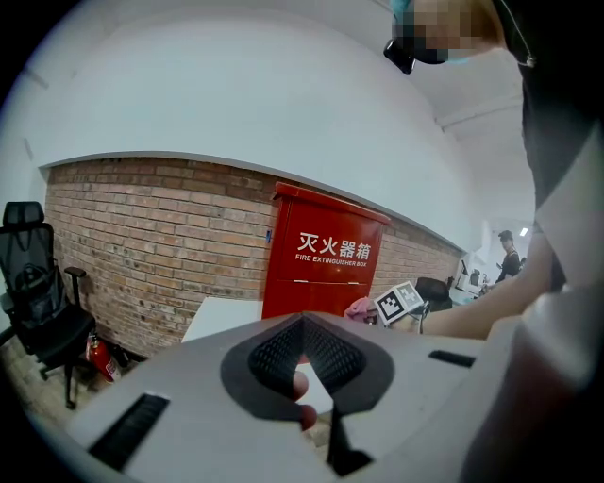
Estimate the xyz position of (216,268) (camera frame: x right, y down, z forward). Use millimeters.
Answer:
(-444, 136, 678)

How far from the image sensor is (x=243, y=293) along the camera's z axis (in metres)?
0.73

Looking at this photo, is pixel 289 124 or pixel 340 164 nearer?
pixel 289 124

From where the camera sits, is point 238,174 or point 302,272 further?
point 238,174

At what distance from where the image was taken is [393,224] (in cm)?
101.7

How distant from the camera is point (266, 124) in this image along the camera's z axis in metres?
0.53

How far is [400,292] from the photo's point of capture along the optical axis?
267 mm

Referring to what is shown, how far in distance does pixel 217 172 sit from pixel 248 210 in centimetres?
26.0

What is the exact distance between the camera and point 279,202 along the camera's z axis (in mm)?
322

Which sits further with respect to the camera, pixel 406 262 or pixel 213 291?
pixel 406 262

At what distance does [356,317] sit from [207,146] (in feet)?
2.76

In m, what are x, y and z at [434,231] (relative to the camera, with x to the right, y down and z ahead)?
(1.256, -0.104, 1.059)

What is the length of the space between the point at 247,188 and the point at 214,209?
20.0cm

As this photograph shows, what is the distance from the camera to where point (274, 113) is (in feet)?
1.74

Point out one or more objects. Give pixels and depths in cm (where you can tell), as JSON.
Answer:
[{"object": "box", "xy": [321, 255], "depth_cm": 36.0}, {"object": "person", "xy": [510, 249]}]

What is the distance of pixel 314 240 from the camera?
350 millimetres

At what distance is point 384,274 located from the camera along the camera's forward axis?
3.460 feet

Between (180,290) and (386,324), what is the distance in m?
0.93
